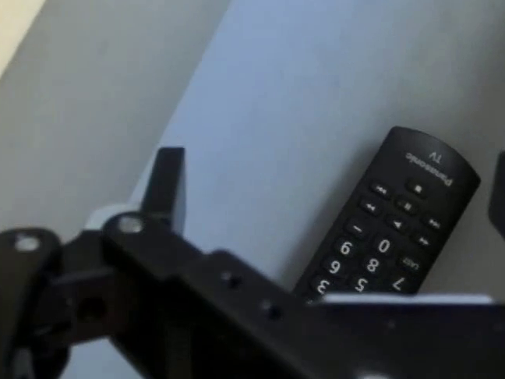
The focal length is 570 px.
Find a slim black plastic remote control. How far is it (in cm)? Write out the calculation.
Pixel: (390, 228)
Edges: (345, 202), (436, 258)
Apparent size = √((436 - 345)² + (258 - 202)²) = 107 px
Physical size ≈ 4.8 cm
Distance = focal length · physical size / apparent size = 570 · 4.8 / 107 = 25.6 cm
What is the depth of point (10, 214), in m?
0.17
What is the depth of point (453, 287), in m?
0.29
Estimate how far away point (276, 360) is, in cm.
7.4
